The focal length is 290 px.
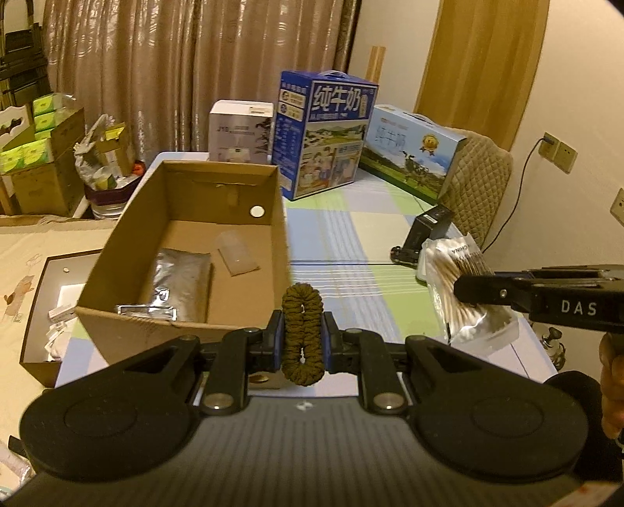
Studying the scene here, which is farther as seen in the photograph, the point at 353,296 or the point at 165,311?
the point at 353,296

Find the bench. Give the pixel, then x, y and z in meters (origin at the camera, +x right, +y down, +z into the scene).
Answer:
(351, 234), at (0.095, -0.025, 0.594)

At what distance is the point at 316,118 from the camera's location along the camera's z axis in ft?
1.80

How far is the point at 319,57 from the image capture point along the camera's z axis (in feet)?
4.34

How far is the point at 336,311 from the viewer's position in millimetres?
433

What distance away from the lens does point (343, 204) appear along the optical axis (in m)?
0.68

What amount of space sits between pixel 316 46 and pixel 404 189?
3.469 ft

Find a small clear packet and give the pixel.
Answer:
(236, 253)

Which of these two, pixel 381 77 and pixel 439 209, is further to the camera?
pixel 381 77

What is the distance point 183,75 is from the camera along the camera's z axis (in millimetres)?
1267

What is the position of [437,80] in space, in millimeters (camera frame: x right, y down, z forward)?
(421, -524, 742)

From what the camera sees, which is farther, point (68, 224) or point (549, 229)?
point (68, 224)

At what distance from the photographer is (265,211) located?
0.55 meters

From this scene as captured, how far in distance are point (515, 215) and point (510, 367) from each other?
82.5cm

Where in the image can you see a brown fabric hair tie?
(302, 331)

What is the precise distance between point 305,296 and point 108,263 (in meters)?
0.27

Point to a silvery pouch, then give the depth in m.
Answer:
[179, 280], 0.359 m

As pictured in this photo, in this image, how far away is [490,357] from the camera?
0.39 meters

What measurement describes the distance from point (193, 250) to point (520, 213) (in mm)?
1143

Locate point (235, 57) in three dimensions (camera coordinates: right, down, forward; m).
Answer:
(-0.370, -1.012, 1.285)

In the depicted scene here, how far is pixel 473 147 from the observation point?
85.9 centimetres
